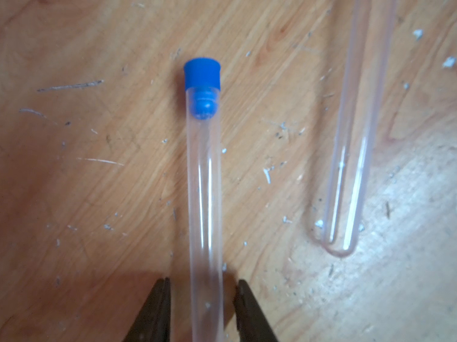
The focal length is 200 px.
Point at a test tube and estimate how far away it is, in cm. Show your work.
Pixel: (374, 14)
Endpoints: (337, 124), (375, 129)
Size in pixels = √((375 − 337)² + (129 − 124)²) = 38 px
True size ≈ 1.7 cm
Depth = focal length × true size / size in pixels = 200 × 1.7 / 38 = 8.9 cm
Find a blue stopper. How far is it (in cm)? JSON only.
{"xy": [203, 68], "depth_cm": 8.5}
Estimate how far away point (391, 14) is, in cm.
9.2
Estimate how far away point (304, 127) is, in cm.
9.5
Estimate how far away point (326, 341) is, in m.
0.094
